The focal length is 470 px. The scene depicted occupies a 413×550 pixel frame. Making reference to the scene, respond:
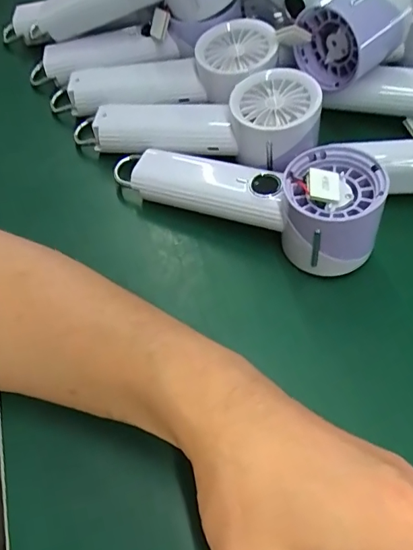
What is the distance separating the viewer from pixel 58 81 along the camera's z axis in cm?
40.9

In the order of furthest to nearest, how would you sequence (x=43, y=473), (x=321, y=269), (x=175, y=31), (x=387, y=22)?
(x=175, y=31), (x=387, y=22), (x=321, y=269), (x=43, y=473)

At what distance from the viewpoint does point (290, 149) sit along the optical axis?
0.328m

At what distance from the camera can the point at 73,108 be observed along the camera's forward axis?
1.294 ft

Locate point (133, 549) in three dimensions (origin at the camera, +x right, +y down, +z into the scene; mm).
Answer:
(-39, 147, 243)

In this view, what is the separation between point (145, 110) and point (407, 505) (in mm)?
321

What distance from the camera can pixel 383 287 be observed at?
31.8 cm

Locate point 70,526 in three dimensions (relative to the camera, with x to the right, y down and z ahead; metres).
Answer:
(-0.074, 0.137, 0.246)

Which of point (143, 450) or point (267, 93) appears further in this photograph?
point (267, 93)

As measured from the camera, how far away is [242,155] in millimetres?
352

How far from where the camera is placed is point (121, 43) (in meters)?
0.414

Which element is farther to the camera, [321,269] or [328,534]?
[321,269]

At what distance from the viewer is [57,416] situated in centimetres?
27.6

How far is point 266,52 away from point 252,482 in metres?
0.304

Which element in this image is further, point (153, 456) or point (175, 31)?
point (175, 31)

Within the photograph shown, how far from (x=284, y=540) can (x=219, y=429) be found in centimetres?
4.6

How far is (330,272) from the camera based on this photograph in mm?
319

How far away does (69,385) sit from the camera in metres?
0.227

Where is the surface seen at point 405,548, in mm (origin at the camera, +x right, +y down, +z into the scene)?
(68, 94, 159)

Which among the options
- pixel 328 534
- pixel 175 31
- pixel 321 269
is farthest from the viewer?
pixel 175 31

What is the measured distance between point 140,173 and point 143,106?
66mm

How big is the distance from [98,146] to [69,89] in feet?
0.193
